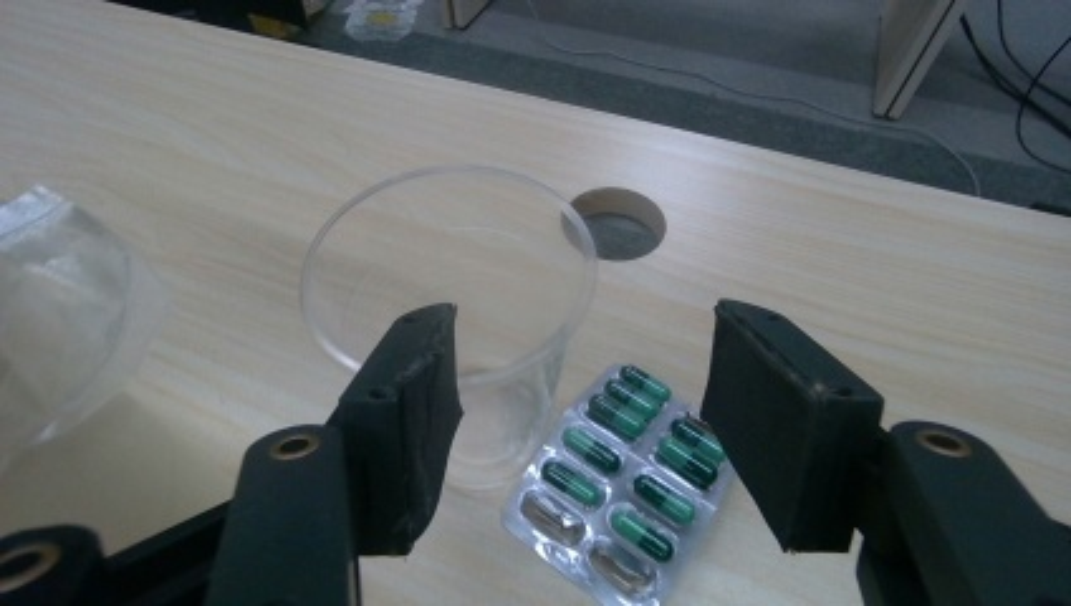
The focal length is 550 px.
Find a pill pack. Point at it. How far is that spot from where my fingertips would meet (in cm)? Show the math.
Where the fingertips would meet: at (578, 335), depth ≈ 11.2 cm
Pill pack: at (615, 498), depth ≈ 17.8 cm
Forward = object depth − fingertip depth = 17.8 − 11.2 = 6.6 cm
Right of the fingertips ≈ 1.7 cm
Down from the fingertips ≈ 5.7 cm
Straight-line distance = √(forward² + right² + down²) = √(6.6² + 1.7² + 5.7²) = 8.9 cm
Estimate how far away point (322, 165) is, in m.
0.298
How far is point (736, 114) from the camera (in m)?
1.365
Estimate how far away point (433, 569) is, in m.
0.179
